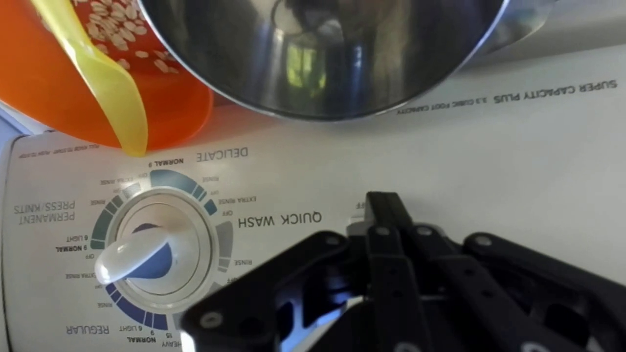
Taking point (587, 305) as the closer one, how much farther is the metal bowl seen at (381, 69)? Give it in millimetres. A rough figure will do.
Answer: 55 millimeters
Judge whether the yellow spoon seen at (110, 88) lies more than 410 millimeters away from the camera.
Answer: no
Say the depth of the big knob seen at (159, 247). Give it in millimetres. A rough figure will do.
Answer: 180 millimeters
